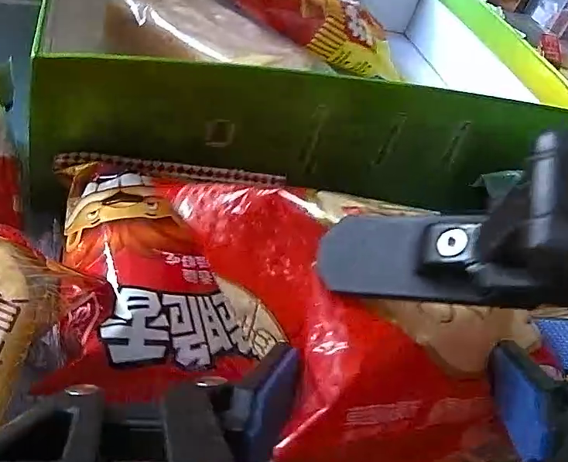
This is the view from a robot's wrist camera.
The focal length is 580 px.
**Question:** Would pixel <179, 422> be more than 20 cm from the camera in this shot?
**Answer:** No.

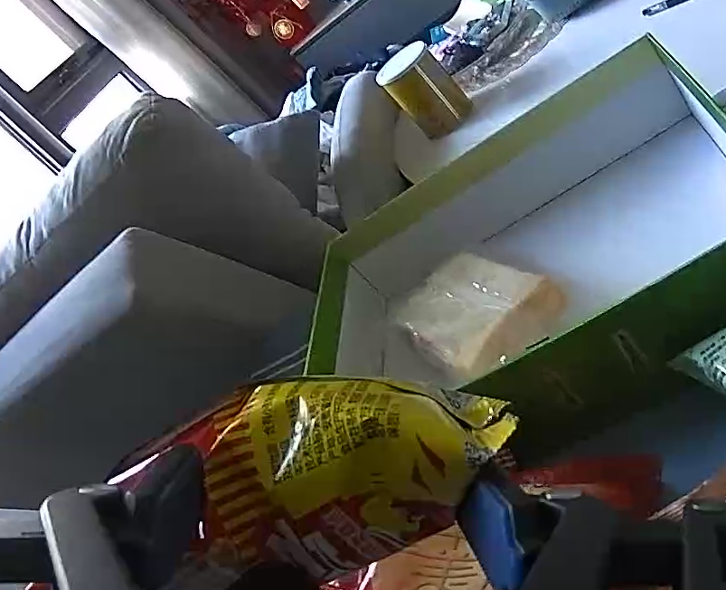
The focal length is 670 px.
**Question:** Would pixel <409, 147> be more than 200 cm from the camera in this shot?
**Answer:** No.

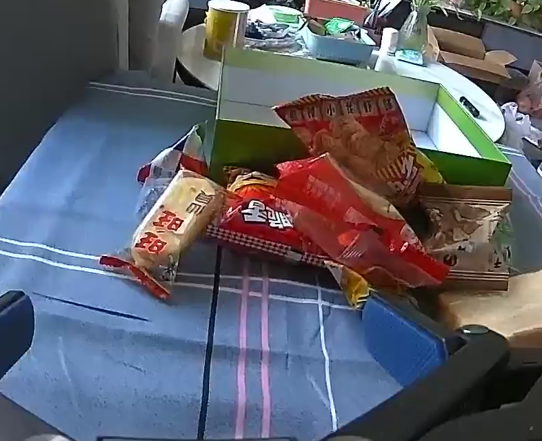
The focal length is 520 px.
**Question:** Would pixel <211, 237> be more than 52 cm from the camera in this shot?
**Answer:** No.

